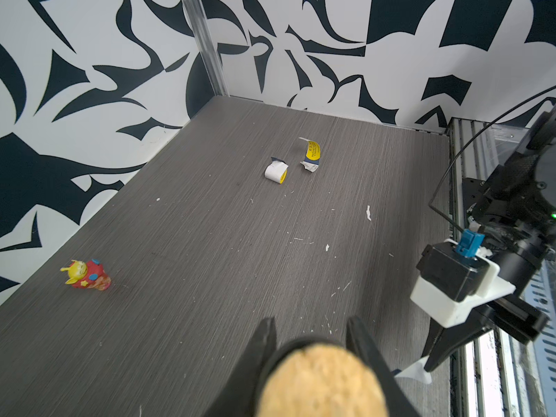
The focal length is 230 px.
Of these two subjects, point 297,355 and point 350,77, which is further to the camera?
point 350,77

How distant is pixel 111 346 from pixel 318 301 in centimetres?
32.0

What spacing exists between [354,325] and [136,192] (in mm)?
606

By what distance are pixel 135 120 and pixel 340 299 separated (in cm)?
60.6

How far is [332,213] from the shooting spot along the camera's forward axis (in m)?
0.468

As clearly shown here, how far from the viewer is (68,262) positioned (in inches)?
19.40

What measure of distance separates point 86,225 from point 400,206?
2.146ft

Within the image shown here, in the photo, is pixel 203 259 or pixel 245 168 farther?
pixel 245 168

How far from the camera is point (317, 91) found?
68.6 cm

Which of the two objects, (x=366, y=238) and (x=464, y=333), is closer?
(x=464, y=333)

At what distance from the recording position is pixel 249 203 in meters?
0.512

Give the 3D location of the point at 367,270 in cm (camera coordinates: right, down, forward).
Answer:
(15.7, 10.0, 39.3)

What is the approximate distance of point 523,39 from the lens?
0.403 meters

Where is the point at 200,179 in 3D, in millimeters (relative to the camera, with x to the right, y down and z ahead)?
(-178, -65, 573)

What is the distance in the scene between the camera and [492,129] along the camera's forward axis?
52.6 centimetres

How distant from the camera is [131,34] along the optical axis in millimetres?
552

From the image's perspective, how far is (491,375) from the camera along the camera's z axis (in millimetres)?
287
